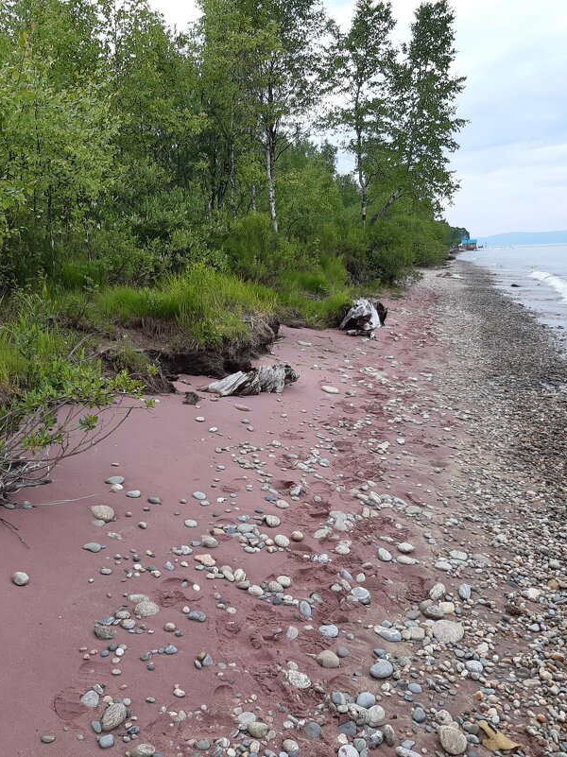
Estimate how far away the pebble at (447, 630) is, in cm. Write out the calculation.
Edge pixels: (430, 631), (464, 631)
True span ≈ 29.1 cm
Span in pixels = 464 − 430 = 34 px
Focal length ≈ 540 px
Distance = focal length × true span ÷ span in pixels = 540 × 29.1 ÷ 34 = 462.2 cm
